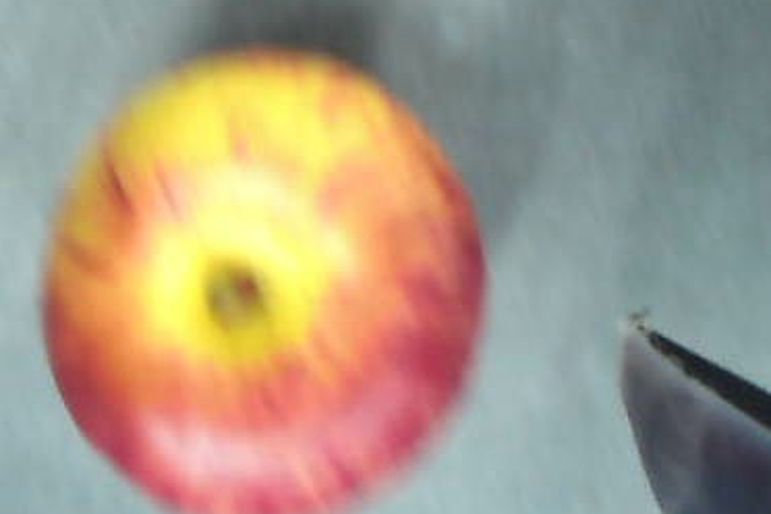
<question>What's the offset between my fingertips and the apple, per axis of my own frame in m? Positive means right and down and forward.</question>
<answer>-0.007, -0.007, 0.006</answer>
